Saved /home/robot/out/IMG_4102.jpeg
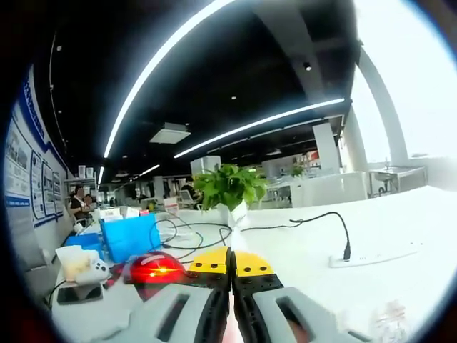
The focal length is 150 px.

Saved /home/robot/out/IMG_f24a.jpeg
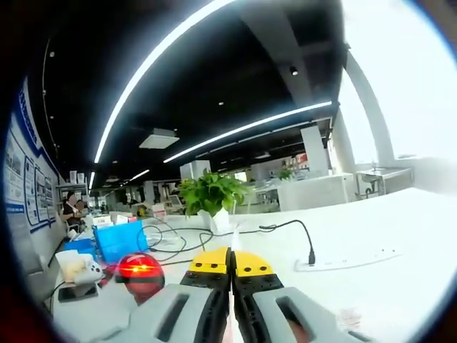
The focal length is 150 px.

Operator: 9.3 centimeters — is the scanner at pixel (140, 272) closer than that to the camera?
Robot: No
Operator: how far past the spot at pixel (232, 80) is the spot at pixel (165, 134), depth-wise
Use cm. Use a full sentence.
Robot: Depth-wise, the spot at pixel (165, 134) exceeds the spot at pixel (232, 80) by 123.3 centimeters.
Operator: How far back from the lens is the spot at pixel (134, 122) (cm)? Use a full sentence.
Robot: Seen from the camera, the spot at pixel (134, 122) lies at a depth of 273.9 centimeters.
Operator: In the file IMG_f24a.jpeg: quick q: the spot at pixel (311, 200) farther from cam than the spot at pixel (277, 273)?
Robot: Yes
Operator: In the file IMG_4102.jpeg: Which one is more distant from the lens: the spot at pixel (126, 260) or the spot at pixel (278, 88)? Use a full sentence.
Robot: Comparing the spot at pixel (126, 260) with the spot at pixel (278, 88), the object at greater depth is the spot at pixel (278, 88).
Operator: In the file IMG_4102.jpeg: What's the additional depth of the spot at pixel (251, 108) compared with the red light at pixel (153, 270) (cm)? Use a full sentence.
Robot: The camera's distance to the spot at pixel (251, 108) is greater than its distance to the red light at pixel (153, 270) by 322.3 centimeters.
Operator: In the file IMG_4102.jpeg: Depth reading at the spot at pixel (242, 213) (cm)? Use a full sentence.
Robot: The distance between the lens and the spot at pixel (242, 213) is 72.4 centimeters.
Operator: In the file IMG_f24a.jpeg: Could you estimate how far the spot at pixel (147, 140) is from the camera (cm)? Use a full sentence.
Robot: The estimated depth of the spot at pixel (147, 140) from the camera is 350.7 centimeters.
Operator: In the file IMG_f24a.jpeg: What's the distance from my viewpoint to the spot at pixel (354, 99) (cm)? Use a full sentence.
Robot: The distance between the lens and the spot at pixel (354, 99) is 196.5 centimeters.
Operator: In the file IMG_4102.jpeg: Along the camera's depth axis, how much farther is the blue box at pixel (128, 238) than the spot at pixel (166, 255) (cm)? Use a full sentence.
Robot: Behind the spot at pixel (166, 255), at a greater camera distance, sits the blue box at pixel (128, 238), by 20.7 centimeters.
